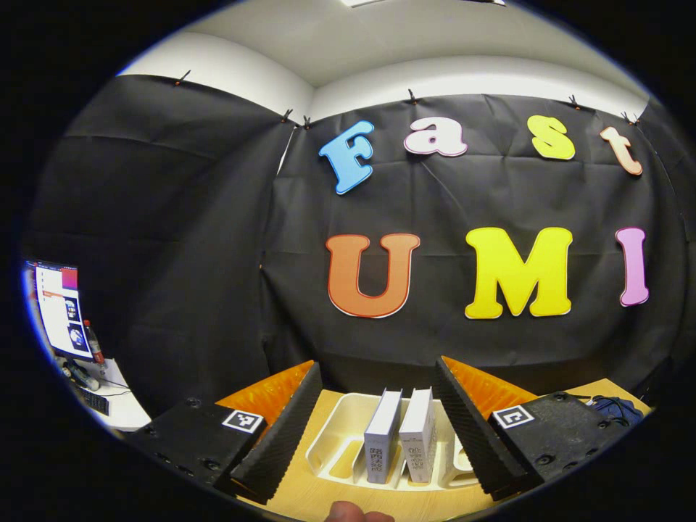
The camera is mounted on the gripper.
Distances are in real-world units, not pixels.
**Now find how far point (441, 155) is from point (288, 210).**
~58.8 centimeters

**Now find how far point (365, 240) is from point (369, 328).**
~31.1 centimeters

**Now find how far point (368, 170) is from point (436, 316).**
~60.1 centimeters

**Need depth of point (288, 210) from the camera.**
~81.9 centimeters

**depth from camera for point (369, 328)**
~66.6 centimeters

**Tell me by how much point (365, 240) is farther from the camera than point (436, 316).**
~13.3 centimeters

